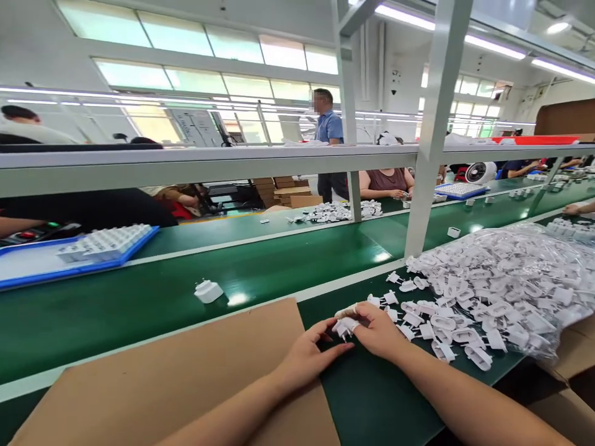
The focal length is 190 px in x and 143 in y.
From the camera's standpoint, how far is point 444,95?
0.287 m

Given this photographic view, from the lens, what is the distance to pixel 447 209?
1.092 meters

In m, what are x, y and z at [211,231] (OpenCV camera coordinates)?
(-0.389, 0.061, 1.176)

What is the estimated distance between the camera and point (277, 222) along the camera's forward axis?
3.704ft

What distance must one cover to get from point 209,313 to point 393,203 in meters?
1.075

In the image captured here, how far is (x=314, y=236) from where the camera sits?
2.825ft

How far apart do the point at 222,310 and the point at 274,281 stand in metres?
0.166

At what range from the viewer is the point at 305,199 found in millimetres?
1859

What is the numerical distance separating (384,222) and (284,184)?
266.8 cm

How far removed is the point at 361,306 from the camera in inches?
13.64

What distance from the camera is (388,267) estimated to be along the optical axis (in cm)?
54.7

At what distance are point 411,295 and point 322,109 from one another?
7.634 feet

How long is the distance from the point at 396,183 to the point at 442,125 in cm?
103.8

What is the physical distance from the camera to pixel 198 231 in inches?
46.86

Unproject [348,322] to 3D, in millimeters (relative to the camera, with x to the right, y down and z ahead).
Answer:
(89, 244, 344)

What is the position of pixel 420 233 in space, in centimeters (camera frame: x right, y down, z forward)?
(34.3, 4.1, 48.1)

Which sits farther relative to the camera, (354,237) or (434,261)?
(354,237)

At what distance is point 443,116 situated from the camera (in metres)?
0.307

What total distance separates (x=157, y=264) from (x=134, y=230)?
35.4 centimetres
